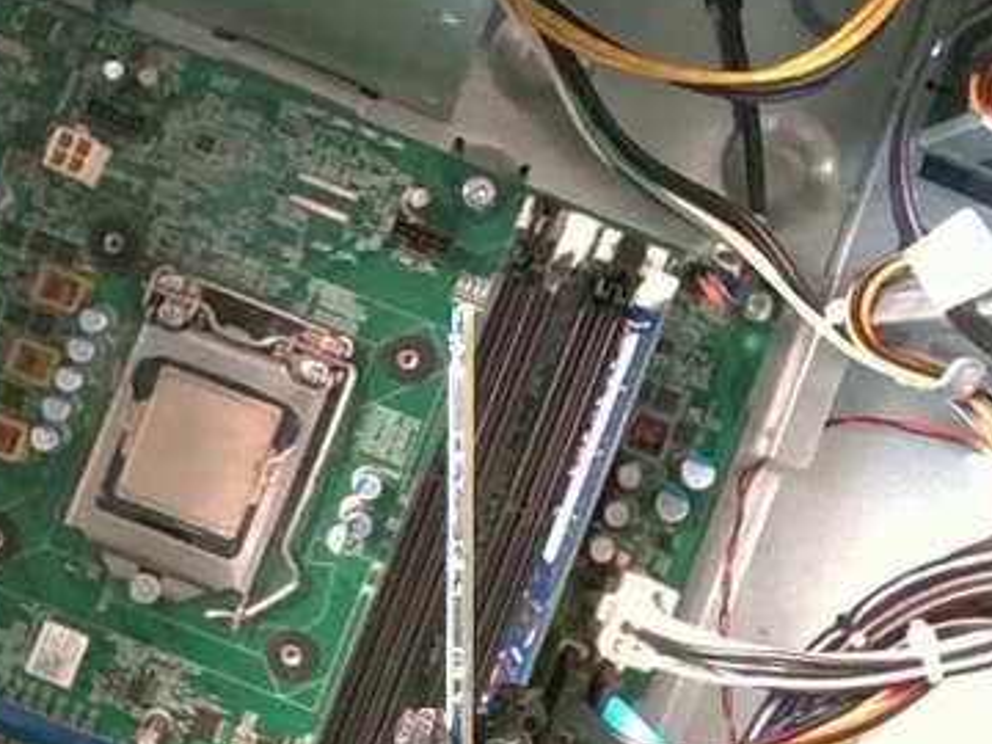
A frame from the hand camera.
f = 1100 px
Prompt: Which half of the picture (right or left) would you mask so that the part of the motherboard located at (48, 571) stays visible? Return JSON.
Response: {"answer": "right"}

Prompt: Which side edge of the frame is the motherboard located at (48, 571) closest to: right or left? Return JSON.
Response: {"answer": "left"}

